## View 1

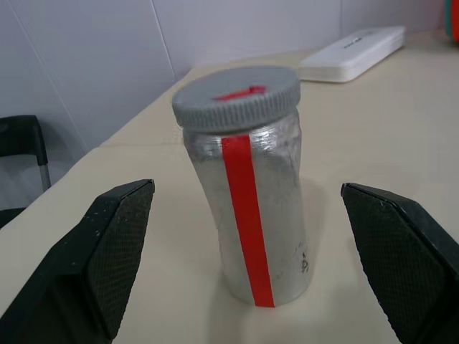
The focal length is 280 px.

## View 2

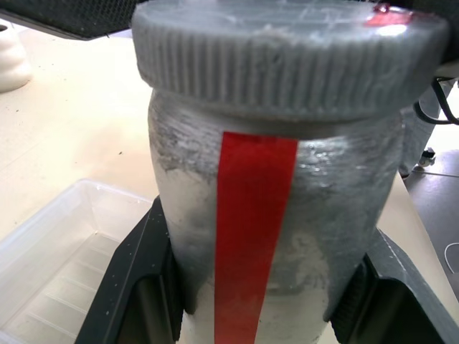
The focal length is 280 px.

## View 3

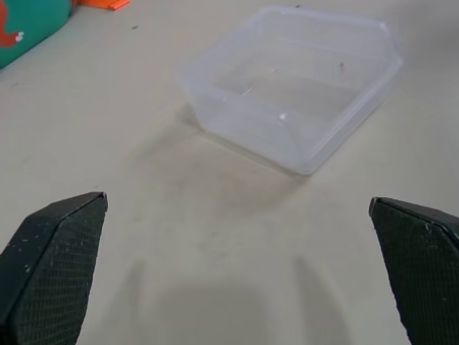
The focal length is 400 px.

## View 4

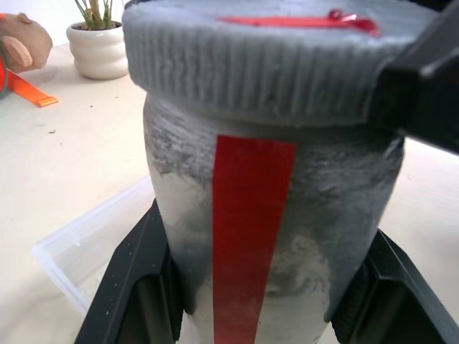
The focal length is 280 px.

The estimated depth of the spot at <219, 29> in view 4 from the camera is 4 cm.
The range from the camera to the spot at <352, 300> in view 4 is 6 cm.
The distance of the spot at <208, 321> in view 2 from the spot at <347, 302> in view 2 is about 3 cm.
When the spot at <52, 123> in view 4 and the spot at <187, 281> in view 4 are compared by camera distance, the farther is the spot at <52, 123> in view 4.
